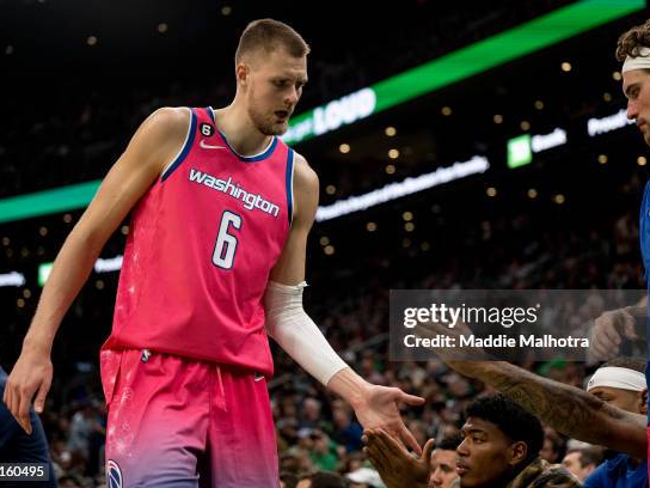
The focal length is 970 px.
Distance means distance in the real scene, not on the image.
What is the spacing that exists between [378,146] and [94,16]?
8.49 metres

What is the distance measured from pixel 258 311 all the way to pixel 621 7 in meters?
12.5

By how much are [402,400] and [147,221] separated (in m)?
0.93

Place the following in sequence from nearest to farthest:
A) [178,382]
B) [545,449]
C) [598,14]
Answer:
[178,382], [545,449], [598,14]

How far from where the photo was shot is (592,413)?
11.2 feet

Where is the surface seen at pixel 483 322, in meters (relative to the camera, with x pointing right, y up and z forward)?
(0.54, -0.27, 3.31)

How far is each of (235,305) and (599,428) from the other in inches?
55.1

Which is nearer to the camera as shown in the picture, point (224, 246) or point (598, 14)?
point (224, 246)

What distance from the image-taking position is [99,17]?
25.8 meters

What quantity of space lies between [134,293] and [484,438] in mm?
2143

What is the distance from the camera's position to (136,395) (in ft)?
9.10

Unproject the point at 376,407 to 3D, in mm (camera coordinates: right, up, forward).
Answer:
(155, -486, 2885)

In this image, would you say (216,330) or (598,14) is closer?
(216,330)

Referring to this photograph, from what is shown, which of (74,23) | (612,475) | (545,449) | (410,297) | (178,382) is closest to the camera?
(178,382)

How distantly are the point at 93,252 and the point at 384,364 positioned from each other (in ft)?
46.5

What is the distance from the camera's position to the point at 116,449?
2745 millimetres

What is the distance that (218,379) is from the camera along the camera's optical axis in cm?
283

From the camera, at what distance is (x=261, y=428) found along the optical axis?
2888 mm

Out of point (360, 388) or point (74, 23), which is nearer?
point (360, 388)

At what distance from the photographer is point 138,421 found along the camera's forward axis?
2.72 meters

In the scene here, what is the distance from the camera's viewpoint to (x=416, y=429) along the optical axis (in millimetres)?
10962

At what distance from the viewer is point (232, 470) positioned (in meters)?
2.79

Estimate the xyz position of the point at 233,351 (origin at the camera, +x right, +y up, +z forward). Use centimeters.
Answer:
(-27, -31, 285)
